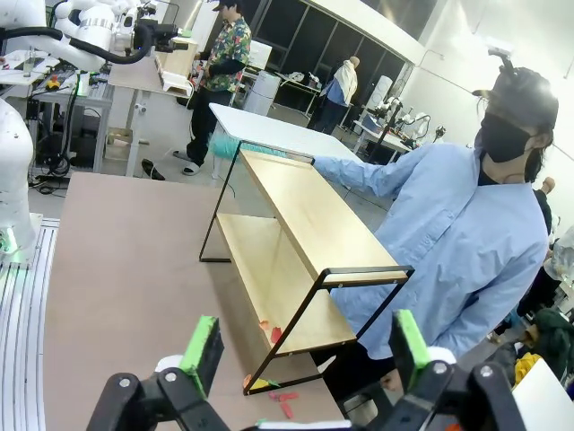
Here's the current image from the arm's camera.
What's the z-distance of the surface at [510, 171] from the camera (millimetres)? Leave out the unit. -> 530
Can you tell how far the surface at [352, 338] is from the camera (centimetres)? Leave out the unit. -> 59.7
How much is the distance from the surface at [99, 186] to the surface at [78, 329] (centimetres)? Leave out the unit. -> 52.7
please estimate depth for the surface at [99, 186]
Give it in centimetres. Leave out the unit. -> 92.3
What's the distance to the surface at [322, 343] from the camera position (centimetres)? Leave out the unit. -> 54.6
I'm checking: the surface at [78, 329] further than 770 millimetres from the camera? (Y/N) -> N.
